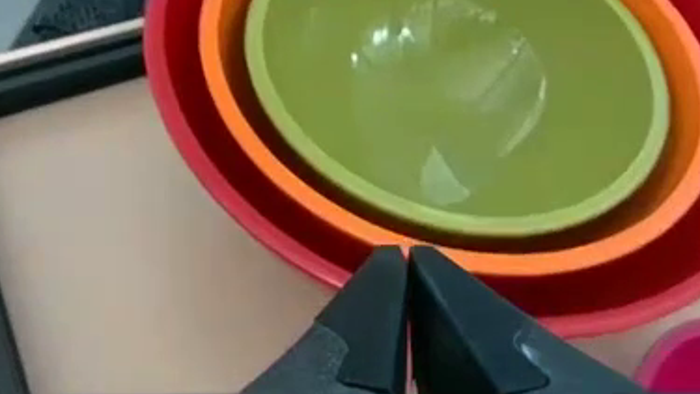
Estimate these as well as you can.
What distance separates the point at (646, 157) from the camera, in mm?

Estimated at 241 millimetres.

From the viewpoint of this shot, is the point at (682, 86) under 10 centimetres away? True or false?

false

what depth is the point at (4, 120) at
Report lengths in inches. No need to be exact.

That's 13 inches.

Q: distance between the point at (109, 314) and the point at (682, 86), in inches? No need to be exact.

Close to 11 inches.

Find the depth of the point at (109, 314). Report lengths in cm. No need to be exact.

About 28 centimetres.

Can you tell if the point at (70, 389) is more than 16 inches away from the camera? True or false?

false

